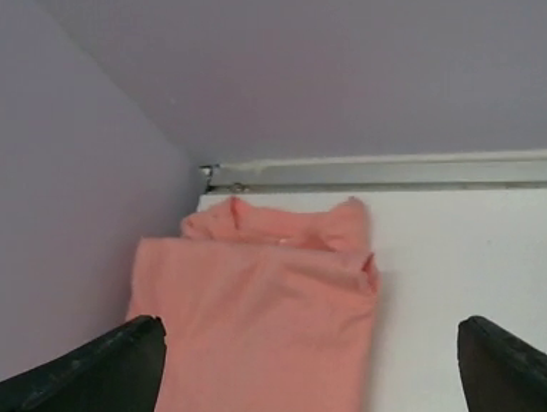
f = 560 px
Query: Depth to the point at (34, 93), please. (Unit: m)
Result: 0.488 m.
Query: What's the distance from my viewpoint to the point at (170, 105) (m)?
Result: 0.577 m.
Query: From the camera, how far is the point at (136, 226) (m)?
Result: 0.586 m.
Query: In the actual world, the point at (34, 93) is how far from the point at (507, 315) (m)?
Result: 0.421 m.
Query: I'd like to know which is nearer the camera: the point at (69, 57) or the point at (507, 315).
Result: The point at (507, 315).
